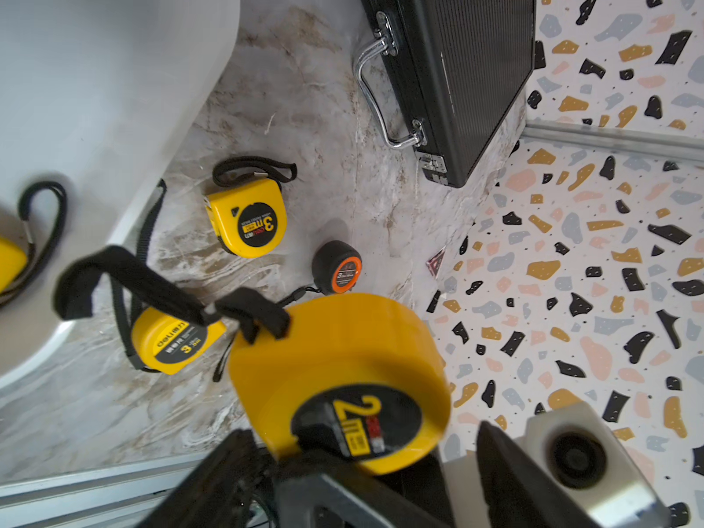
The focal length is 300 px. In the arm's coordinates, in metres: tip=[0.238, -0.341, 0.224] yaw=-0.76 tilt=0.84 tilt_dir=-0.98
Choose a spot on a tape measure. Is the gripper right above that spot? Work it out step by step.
Tape measure: pixel (247, 215)
Where the gripper would land: (367, 442)
Offset right in the picture: about 0.060 m (measured in the arm's xy plane; from this camera angle, the point appears left of the landing spot)
Offset up in the picture: about -0.006 m (measured in the arm's xy plane; from this camera angle, the point appears above the landing spot)
Picture right, in the arm's axes = (cos(yaw), sin(yaw)) = (cos(-0.76), sin(-0.76)) = (0.725, -0.689)
Picture up, in the arm's axes = (-sin(yaw), cos(yaw)) = (0.689, 0.725)
Move = offset right * picture right + offset up * picture up = 0.060 * (0.725, -0.689) + (-0.006) * (0.689, 0.725) = (0.039, -0.046) m
Target = tip + move = (0.238, -0.341) + (0.039, -0.046) = (0.277, -0.387) m
Distance to move = sqrt(0.039^2 + (-0.046)^2) = 0.060 m
Lined up (within 0.02 m)? 0.060 >= 0.02, so no
